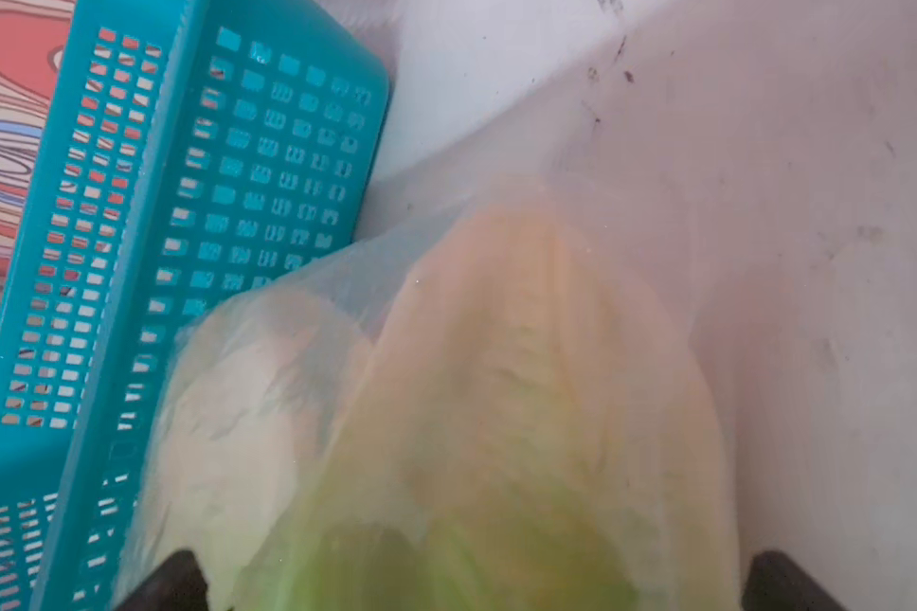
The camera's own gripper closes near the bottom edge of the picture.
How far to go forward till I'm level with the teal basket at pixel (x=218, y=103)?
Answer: 0.169 meters
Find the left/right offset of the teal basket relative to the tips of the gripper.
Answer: left 0.098 meters
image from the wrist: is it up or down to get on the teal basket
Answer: up
